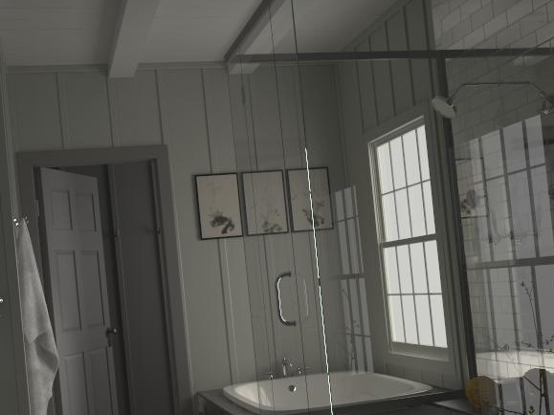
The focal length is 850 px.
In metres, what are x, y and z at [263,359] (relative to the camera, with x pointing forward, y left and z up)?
(4.08, 0.07, -0.74)

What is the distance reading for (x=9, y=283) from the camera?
4615mm

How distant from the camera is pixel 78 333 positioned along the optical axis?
5.97 metres

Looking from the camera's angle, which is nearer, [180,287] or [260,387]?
[260,387]

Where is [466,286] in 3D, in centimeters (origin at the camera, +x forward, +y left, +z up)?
(328, -74, -31)

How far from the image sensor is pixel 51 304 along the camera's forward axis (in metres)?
5.69

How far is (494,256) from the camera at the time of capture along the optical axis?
3.32 meters

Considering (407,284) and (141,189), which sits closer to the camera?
(407,284)

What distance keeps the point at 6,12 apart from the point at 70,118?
1.20 m

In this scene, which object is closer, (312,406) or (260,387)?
(312,406)

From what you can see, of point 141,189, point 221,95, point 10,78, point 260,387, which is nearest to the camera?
point 260,387

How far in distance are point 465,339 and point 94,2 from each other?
2.76 meters

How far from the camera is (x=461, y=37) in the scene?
11.1 ft

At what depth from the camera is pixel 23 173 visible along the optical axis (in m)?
5.67

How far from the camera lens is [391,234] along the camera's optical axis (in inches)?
127

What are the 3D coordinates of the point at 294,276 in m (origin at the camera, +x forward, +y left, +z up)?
(3.45, -0.07, -0.28)

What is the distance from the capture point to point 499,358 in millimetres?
3287

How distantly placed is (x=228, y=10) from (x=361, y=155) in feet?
7.00

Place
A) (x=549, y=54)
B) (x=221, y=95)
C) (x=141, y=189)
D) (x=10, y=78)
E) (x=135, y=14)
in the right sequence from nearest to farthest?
1. (x=549, y=54)
2. (x=135, y=14)
3. (x=10, y=78)
4. (x=221, y=95)
5. (x=141, y=189)

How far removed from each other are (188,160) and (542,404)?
11.0 ft

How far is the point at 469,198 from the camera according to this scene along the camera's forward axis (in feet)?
10.9

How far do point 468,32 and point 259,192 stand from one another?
3.83ft

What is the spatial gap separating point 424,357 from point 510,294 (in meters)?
0.44
